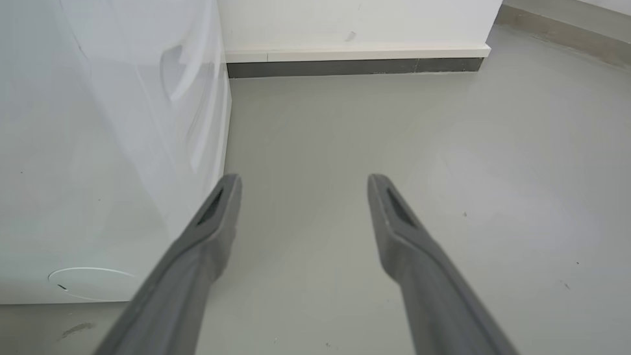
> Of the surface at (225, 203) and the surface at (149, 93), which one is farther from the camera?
The surface at (149, 93).
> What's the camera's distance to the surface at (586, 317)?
479 millimetres.
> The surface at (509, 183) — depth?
642 millimetres.
